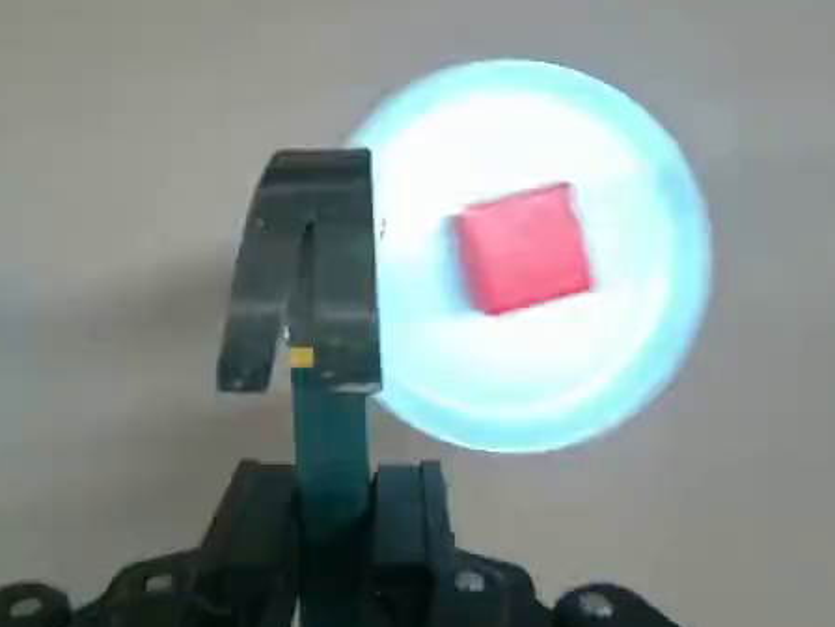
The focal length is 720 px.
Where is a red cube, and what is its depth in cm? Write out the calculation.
Position in the image: (526, 247)
Edges: (461, 266), (582, 234)
Apparent size = sqrt((582 - 461)**2 + (266 - 234)**2) = 125 px
Physical size ~ 5.3 cm
Distance from the camera = focal length * physical size / apparent size = 720 * 5.3 / 125 = 30.5 cm
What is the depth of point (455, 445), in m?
0.356
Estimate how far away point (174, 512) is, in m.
0.347
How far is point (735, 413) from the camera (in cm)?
36.6
